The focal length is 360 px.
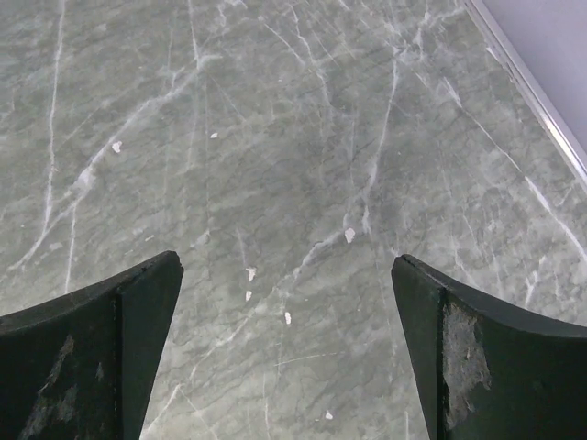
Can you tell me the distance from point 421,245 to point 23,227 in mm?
293

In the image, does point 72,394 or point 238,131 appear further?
point 238,131

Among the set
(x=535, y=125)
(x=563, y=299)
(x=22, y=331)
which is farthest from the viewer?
(x=535, y=125)

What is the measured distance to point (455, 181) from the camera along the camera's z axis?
28.6 cm

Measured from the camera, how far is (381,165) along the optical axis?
0.942 ft

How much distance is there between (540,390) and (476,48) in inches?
13.54

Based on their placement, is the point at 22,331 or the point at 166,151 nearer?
the point at 22,331

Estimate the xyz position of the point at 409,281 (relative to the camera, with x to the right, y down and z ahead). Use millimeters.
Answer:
(40, 24, 131)

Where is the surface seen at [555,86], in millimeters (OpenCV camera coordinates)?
(246, -126, 343)

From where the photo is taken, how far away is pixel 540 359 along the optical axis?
2.48 inches

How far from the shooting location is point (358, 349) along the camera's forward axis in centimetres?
24.5

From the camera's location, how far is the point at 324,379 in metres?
0.24

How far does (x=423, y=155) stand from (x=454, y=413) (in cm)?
22.9

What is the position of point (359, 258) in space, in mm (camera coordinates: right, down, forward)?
(44, 30, 264)

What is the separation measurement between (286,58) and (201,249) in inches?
7.14

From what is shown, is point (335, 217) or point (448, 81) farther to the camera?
point (448, 81)

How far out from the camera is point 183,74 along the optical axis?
30.4 cm

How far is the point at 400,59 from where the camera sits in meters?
0.32

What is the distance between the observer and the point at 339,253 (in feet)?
0.87

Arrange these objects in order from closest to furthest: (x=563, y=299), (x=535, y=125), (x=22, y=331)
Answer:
(x=22, y=331) → (x=563, y=299) → (x=535, y=125)

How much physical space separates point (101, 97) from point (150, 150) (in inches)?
2.63

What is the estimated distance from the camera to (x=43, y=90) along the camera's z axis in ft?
0.96

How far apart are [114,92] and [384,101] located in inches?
8.91
